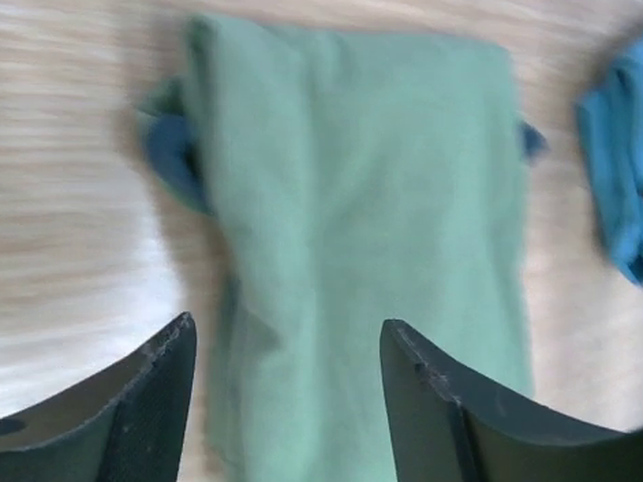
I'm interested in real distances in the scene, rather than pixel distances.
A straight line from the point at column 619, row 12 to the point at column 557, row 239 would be 17.4 centimeters long.
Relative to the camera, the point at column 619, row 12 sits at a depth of 40.3 centimeters.
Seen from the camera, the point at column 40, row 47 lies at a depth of 17.8 centimeters.
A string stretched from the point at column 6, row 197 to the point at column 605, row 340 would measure 45.5 centimeters.
